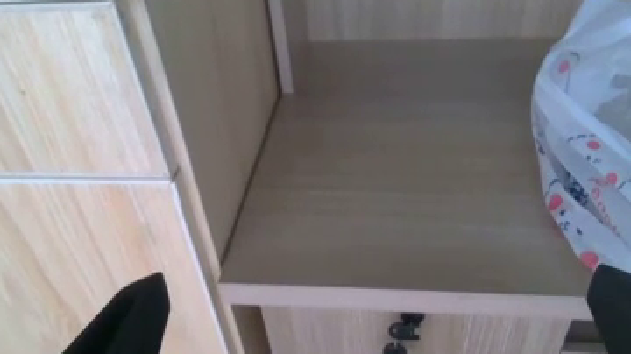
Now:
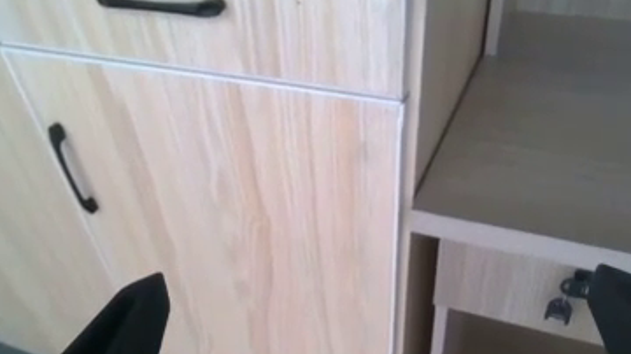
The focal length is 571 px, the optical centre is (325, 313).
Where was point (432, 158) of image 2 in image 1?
[236, 218]
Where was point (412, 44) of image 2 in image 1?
[165, 119]
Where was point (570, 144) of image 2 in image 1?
[376, 180]
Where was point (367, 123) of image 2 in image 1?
[142, 205]
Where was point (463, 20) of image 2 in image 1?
[236, 72]
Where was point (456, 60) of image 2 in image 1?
[241, 113]
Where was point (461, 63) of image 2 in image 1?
[250, 113]
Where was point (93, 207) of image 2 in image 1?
out of view
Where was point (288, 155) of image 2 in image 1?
[70, 247]
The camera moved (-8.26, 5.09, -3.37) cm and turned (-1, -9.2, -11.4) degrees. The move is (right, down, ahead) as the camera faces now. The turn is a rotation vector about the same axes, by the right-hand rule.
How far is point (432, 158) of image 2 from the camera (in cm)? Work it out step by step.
Same point in image 1: (236, 218)
Lens distortion: small
With the camera's turn undone = (236, 218) rotated by (1, 9.2, 11.4) degrees = (349, 202)
Shift in x = 349 - 432 = -83 px
Pixels from centre = 349 - 325 = 24 px
Depth = (focal length * move right - pixels from centre * move ahead) / shift = (571 * (-8.26) - 24 * (-3.37)) / (-83) = (-4716.46 - (-80.88)) / (-83) = -4635.58 / (-83) = 55.9 cm
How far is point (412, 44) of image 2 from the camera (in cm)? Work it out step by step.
Same point in image 1: (165, 119)
Lens distortion: small
With the camera's turn undone = (165, 119) rotated by (1, 9.2, 11.4) degrees = (300, 95)
Shift in x = 300 - 412 = -112 px
Pixels from centre = 300 - 325 = -25 px
Depth = (focal length * move right - pixels from centre * move ahead) / shift = (571 * (-8.26) - (-25) * (-3.37)) / (-112) = (-4716.46 - 84.25) / (-112) = -4800.71 / (-112) = 42.9 cm
